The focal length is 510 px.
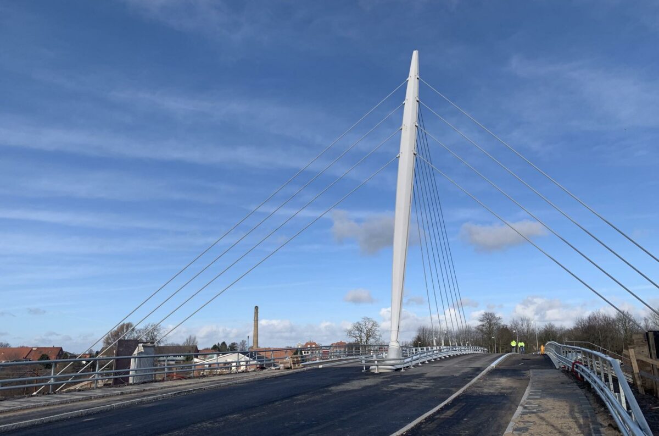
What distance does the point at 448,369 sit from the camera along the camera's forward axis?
1034 inches

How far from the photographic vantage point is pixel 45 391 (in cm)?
1786

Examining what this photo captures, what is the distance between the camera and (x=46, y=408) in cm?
1360

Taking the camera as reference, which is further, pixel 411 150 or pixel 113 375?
pixel 411 150

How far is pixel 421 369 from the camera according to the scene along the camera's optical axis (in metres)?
26.2

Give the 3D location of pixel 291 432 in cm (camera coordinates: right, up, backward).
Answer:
(-75, -420, -988)

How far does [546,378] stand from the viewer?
19156mm

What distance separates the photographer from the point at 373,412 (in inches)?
484

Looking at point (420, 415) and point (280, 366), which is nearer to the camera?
point (420, 415)

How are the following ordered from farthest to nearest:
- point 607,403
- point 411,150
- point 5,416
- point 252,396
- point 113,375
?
point 411,150 → point 113,375 → point 252,396 → point 5,416 → point 607,403

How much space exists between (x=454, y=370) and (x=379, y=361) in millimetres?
3752

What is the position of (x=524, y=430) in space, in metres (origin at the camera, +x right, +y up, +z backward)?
(3.72, -4.05, -9.66)

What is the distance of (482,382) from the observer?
18859mm

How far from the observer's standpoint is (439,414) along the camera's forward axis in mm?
11898

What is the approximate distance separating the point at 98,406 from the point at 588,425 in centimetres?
1201

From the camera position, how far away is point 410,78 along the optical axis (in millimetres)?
28984

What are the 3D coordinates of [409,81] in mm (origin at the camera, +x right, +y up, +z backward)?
(4580, 7837, -28969)

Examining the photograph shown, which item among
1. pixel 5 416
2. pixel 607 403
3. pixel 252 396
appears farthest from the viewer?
pixel 252 396

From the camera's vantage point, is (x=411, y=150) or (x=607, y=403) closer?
(x=607, y=403)

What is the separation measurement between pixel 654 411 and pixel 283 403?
912cm

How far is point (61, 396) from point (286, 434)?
33.0 feet

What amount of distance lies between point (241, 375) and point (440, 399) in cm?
1319

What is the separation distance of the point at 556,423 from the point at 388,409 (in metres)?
4.09
